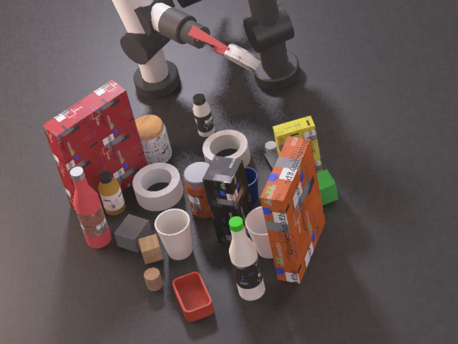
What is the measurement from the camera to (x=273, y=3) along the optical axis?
12.421ft

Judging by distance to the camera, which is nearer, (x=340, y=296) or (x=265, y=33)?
(x=340, y=296)

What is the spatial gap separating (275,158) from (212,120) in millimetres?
216

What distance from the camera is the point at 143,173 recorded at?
3732mm

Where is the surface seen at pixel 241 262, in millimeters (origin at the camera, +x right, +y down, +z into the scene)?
(27, 198, 3369)

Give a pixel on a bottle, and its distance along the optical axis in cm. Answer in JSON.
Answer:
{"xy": [202, 115], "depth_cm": 380.3}

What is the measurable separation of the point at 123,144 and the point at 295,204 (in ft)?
1.746

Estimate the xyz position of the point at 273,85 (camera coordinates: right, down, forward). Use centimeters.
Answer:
(11.4, -21.9, 392.0)

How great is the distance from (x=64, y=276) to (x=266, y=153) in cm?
58.1

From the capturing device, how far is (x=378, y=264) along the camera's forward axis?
347.2cm

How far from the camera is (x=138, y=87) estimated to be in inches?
156.65

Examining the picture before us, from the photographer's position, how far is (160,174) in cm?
374.9

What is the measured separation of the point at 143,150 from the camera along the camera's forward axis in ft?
12.341

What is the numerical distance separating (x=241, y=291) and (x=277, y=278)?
9.6 centimetres

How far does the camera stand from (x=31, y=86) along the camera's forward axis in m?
4.099

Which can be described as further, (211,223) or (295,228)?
(211,223)

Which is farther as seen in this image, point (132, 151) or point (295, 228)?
point (132, 151)

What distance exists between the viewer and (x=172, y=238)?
138.26 inches
